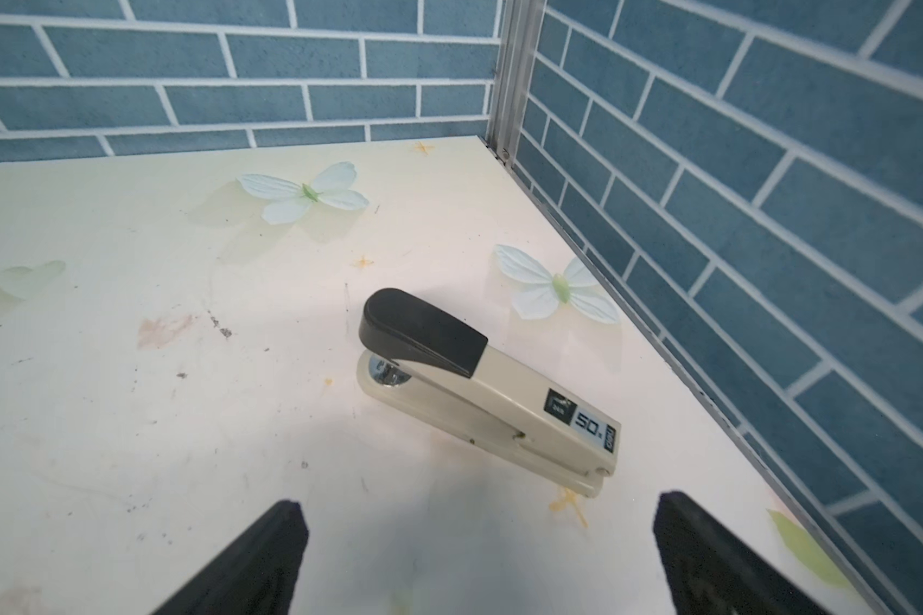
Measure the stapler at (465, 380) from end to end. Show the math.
Physical span ≈ 14.2 cm
Edge pixels: (359, 330), (617, 454)
Span in pixels = √((617 - 359)² + (454 - 330)²) = 286 px
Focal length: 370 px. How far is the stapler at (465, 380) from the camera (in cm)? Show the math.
Distance from the camera = focal length · physical span / span in pixels = 370 · 14.2 / 286 = 18.4 cm
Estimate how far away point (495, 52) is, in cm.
43.3
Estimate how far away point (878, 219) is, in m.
0.20
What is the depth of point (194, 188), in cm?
32.9
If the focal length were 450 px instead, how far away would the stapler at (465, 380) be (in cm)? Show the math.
Distance from the camera = focal length · physical span / span in pixels = 450 · 14.2 / 286 = 22.3 cm
